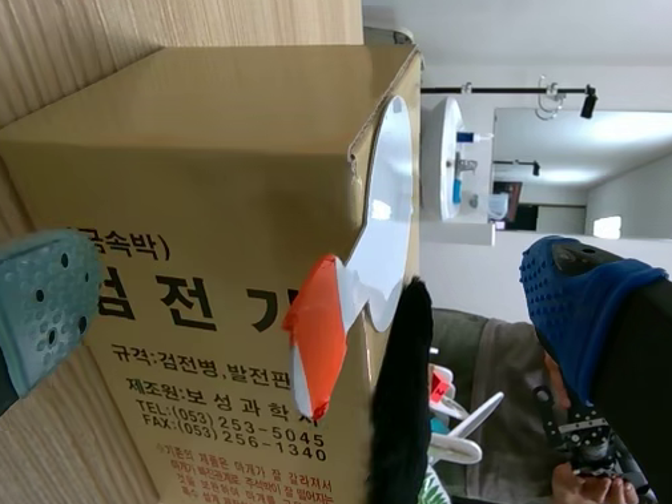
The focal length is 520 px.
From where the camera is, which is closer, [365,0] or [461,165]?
[365,0]

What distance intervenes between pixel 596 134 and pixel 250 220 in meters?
2.795

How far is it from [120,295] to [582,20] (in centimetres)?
222.0

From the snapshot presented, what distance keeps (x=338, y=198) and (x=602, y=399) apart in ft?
0.218

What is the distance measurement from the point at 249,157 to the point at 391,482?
0.388 ft

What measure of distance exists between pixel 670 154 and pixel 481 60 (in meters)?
1.031

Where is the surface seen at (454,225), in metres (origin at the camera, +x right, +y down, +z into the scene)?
(0.534, -0.121, 2.327)

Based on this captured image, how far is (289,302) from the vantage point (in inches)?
5.54

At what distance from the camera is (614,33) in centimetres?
200.1

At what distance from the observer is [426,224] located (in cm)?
237.0

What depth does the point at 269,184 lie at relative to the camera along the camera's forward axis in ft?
0.398

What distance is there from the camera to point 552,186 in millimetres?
2685

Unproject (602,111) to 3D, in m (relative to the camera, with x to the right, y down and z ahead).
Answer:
(1.233, -0.654, 2.327)

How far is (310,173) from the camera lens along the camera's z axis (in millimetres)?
117

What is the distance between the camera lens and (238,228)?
131 mm

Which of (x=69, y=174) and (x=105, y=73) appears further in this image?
(x=105, y=73)

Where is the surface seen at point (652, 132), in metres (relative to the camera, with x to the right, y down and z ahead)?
(1.509, -0.571, 2.379)

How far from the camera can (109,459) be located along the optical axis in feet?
0.673

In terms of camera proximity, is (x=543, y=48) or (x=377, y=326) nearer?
(x=377, y=326)

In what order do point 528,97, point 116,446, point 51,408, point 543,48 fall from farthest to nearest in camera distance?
point 528,97, point 543,48, point 116,446, point 51,408

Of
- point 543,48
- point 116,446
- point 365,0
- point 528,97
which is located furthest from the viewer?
point 528,97

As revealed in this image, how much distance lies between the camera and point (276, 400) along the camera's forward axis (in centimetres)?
16.9

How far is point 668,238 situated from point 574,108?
762 millimetres
